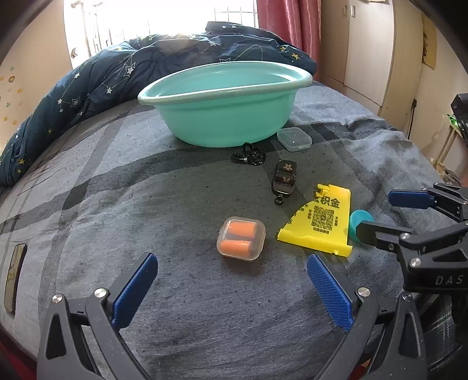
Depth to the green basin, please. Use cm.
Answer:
16.3
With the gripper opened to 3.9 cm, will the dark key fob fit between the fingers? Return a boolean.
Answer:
True
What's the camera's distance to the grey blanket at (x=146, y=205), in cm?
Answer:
18.4
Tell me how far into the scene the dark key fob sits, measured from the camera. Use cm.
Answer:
17.7
